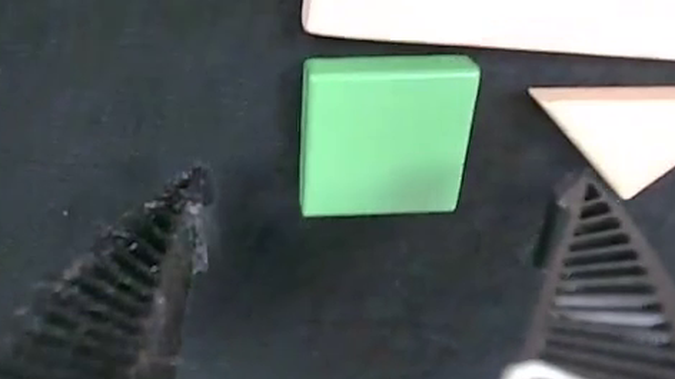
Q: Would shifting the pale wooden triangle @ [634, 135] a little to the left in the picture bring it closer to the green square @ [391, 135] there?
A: yes
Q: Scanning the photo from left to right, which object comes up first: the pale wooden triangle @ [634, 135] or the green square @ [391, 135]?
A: the green square
